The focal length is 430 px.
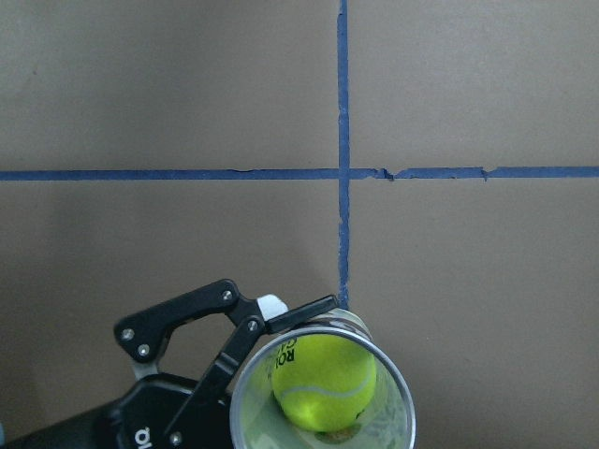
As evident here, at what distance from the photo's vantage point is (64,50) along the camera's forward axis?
0.452 metres

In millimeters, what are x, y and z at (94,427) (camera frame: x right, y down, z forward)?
(-91, 90, 191)

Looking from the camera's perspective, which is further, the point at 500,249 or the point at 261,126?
the point at 261,126

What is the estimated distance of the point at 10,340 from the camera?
0.417m

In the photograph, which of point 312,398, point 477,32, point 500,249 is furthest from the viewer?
point 477,32

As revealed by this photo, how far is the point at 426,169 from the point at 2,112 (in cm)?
43.5

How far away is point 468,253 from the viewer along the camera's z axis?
385 millimetres

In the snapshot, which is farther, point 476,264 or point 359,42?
point 359,42

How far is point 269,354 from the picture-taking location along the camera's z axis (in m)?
0.213

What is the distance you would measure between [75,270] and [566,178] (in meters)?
0.465

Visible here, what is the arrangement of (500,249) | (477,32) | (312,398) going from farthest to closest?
(477,32), (500,249), (312,398)

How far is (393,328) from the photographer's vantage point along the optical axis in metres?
0.383

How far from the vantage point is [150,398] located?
0.198 metres

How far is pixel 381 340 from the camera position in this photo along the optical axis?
0.383 m

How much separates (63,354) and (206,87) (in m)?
0.292

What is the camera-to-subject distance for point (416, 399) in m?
0.374

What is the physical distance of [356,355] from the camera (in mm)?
232

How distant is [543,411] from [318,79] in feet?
1.166

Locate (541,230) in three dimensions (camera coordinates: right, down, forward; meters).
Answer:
(0.212, 0.007, 0.381)

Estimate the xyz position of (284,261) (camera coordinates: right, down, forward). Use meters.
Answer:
(-0.015, 0.036, 0.401)

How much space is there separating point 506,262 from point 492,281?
21 mm

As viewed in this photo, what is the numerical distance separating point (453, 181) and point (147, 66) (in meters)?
0.322

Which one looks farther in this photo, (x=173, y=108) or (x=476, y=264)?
(x=173, y=108)
